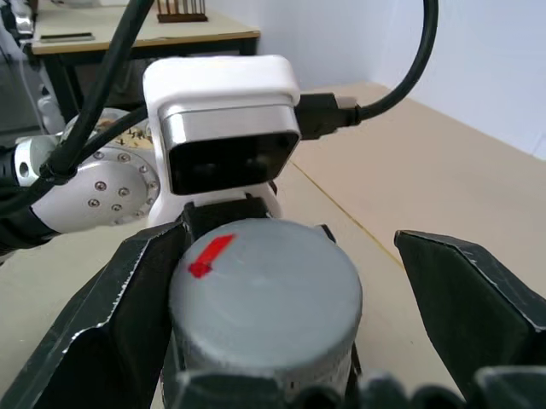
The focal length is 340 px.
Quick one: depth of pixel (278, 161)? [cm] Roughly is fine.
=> 12 cm
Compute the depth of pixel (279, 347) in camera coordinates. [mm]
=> 71 mm
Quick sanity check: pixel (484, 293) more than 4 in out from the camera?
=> Nope
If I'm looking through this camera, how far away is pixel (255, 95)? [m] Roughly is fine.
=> 0.10 m
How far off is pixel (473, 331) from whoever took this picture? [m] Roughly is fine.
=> 0.07 m
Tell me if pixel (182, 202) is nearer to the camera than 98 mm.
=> Nope
